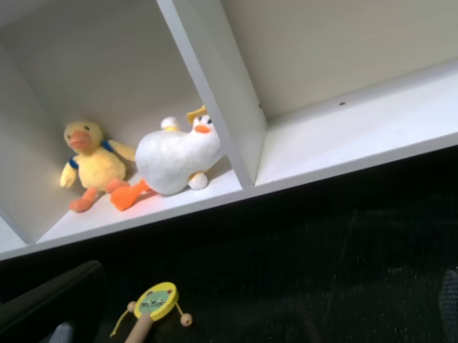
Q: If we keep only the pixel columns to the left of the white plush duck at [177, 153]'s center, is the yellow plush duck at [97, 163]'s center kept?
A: yes
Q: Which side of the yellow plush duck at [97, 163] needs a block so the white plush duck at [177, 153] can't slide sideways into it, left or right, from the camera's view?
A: right
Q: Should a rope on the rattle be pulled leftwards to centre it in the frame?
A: no
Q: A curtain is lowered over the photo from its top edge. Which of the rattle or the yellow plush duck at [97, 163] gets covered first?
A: the yellow plush duck
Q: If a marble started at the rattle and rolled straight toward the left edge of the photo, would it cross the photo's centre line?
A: no
